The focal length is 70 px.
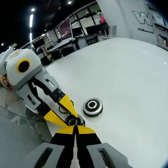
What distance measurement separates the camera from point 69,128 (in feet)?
0.281

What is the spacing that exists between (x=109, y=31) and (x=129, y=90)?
250.7 cm

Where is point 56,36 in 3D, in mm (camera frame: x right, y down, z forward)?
(-1874, -3596, 4398)

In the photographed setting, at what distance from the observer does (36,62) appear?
11.6 cm

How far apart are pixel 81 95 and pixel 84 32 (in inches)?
165.35

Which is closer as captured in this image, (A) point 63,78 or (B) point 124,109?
(B) point 124,109

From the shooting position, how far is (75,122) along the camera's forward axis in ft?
0.425

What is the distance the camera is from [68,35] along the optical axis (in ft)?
2.017

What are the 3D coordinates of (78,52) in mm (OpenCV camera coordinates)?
(-40, -272, 586)

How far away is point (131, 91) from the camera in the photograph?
0.561 feet

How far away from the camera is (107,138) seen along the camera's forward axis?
106mm

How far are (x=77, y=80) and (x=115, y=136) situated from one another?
0.704 feet

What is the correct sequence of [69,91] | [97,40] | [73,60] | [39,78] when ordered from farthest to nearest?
1. [97,40]
2. [73,60]
3. [69,91]
4. [39,78]

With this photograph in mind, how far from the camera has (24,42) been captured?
3347 millimetres

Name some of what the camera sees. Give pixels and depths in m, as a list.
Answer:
- wheel (74, 121): 0.131 m

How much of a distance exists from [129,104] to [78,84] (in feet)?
0.548

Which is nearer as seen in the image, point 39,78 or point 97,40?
point 39,78

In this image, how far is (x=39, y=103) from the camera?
11.5 centimetres
